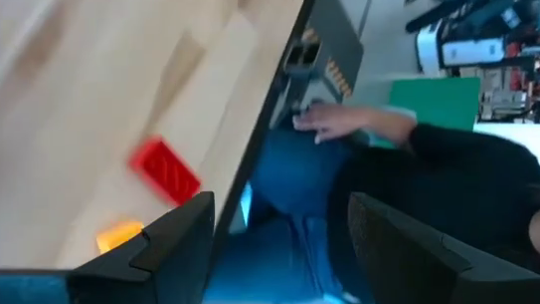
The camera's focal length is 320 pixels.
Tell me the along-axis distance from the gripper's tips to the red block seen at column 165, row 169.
roughly 15.7 cm

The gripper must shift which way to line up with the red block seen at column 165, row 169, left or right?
left

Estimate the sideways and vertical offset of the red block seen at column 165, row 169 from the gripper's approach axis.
9.0 cm left, 5.2 cm down

